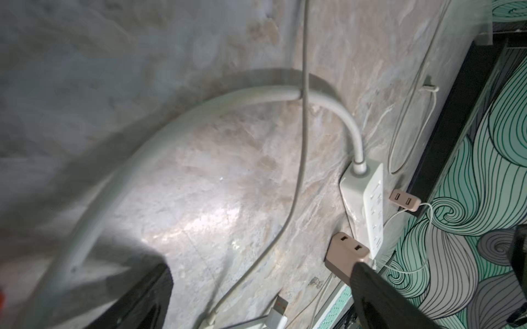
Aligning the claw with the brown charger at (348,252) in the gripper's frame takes 10.5 cm right and 9.6 cm down.
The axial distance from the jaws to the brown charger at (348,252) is 9.0 cm.
